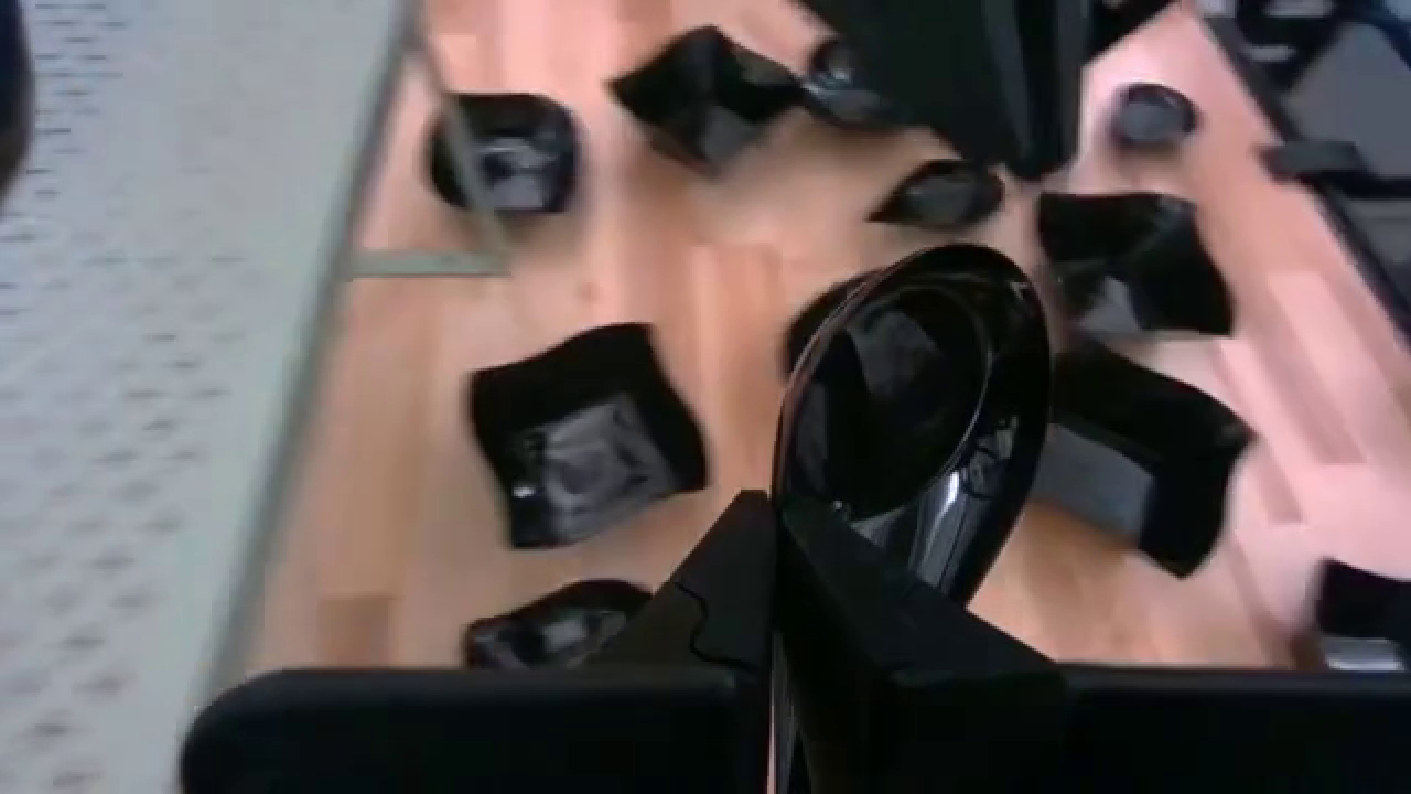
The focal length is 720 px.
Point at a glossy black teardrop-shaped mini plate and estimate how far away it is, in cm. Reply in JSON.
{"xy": [949, 195], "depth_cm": 39.1}
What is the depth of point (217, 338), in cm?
17.3
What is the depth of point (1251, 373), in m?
0.355
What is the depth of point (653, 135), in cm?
40.5
